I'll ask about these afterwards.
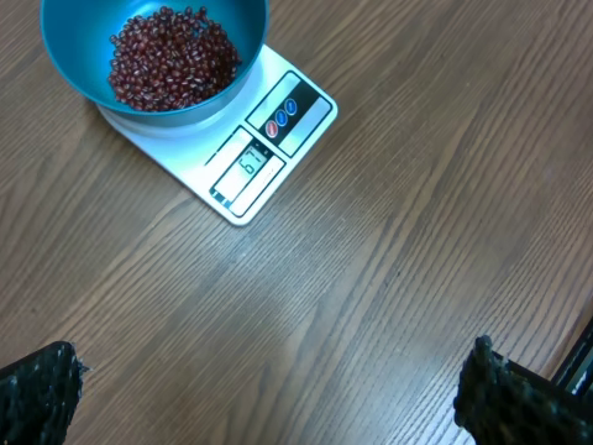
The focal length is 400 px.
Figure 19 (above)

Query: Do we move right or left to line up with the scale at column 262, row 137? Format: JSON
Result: {"value": "left"}
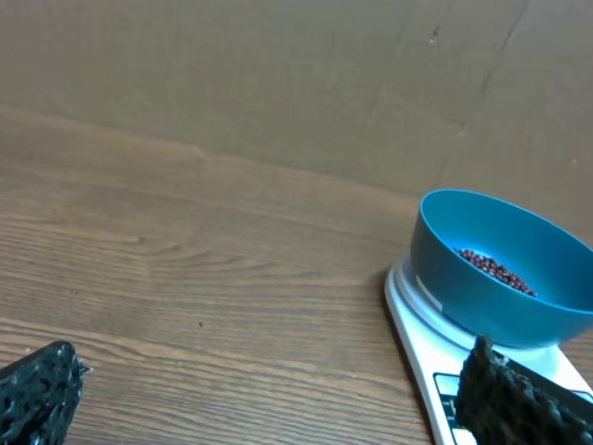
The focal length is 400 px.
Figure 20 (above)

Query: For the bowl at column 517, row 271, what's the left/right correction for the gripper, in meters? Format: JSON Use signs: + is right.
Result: {"right_m": 0.245}
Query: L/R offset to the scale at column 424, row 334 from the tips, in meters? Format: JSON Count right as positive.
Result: {"right_m": 0.123}
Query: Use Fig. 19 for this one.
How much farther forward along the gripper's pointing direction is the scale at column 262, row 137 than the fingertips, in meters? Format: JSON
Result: {"value_m": 0.295}
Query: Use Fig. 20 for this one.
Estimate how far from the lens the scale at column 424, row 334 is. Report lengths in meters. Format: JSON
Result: {"value_m": 0.332}
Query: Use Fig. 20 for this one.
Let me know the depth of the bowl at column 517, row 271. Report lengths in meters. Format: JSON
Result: {"value_m": 0.405}
